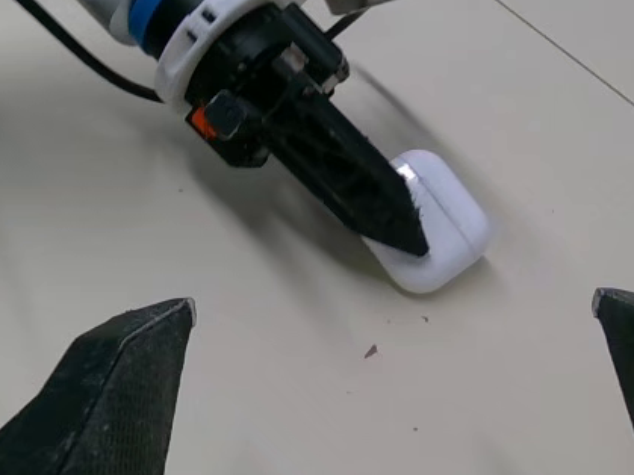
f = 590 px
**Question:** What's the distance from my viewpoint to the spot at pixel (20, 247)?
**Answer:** 9.5 in

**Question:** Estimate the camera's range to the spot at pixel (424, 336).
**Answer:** 8.5 in

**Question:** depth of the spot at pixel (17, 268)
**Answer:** 9.3 in

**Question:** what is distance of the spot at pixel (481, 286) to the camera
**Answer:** 9.1 in

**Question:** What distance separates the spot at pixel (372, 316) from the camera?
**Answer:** 8.8 in

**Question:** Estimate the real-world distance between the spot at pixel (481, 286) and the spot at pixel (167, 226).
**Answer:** 5.2 in

